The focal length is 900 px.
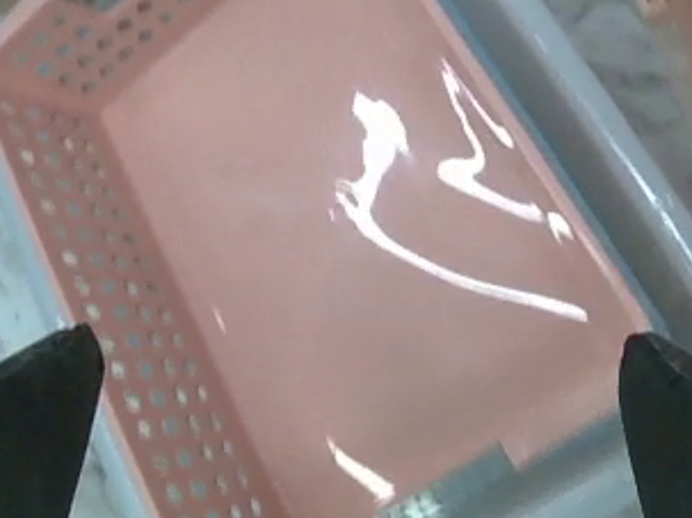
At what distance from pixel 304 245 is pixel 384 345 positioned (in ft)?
0.215

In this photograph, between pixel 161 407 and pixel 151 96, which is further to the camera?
pixel 151 96

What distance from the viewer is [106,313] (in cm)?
41.4

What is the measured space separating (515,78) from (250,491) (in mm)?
219

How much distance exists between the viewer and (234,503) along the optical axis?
15.81 inches

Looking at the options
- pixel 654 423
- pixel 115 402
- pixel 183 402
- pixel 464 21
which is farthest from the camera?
pixel 183 402

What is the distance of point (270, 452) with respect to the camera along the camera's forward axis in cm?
43.5

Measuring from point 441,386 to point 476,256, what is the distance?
0.060 meters

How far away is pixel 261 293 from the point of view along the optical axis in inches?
17.74

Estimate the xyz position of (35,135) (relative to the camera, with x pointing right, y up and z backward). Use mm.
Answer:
(-155, 62, -453)

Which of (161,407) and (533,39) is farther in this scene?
(161,407)

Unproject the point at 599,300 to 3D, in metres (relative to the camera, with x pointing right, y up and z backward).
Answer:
(0.106, -0.017, -0.370)

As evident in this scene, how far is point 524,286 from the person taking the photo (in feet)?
1.269

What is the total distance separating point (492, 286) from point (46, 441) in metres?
0.284

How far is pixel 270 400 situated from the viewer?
0.440 m

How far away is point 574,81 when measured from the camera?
1.063ft

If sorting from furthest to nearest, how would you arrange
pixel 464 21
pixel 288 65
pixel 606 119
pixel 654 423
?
pixel 288 65
pixel 464 21
pixel 606 119
pixel 654 423

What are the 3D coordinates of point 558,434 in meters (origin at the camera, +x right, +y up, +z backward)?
(0.070, -0.058, -0.293)

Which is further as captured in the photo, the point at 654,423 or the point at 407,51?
the point at 407,51

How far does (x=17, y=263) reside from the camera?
590 mm

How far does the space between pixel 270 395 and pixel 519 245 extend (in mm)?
143

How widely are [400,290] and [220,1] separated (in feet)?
0.604

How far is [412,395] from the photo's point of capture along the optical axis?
1.341 ft
